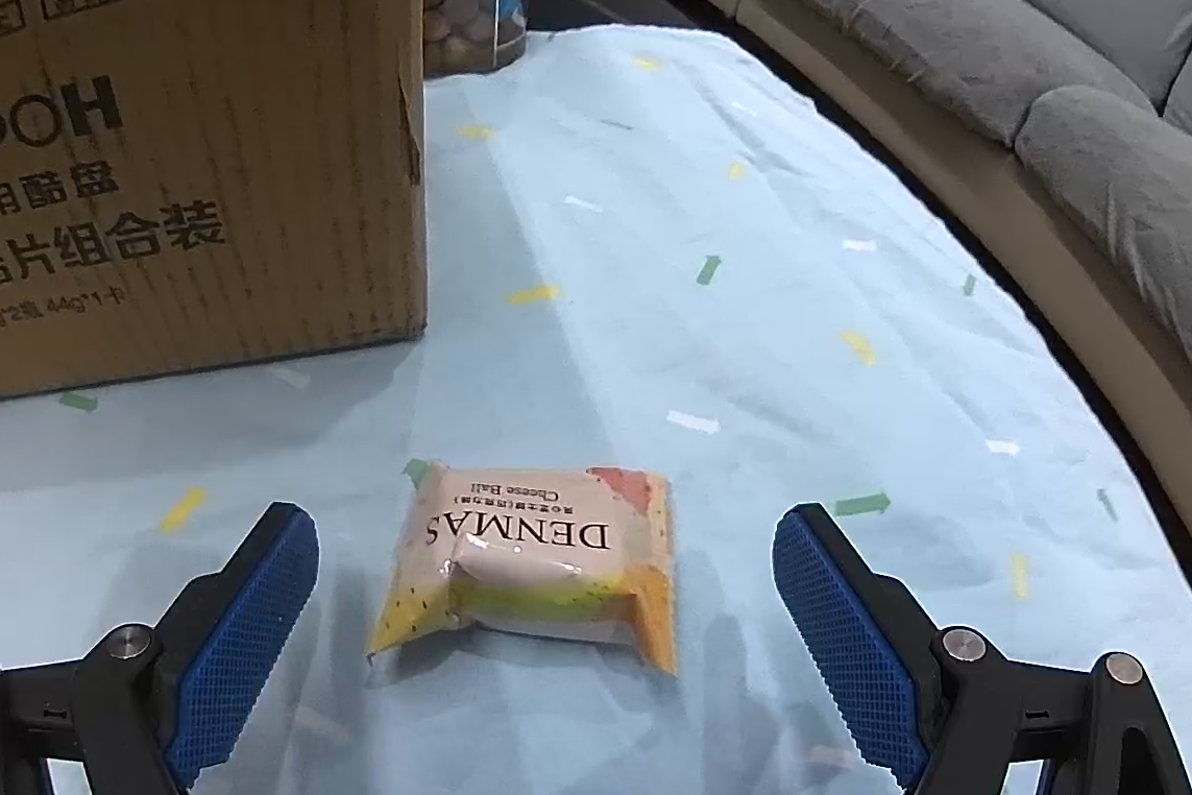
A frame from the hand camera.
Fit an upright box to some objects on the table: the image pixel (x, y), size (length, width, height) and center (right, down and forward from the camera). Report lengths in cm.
wrapped snack package: [562, 554], [5.7, 4.2, 2.8], [-1.3, 3.4, 12.7] cm

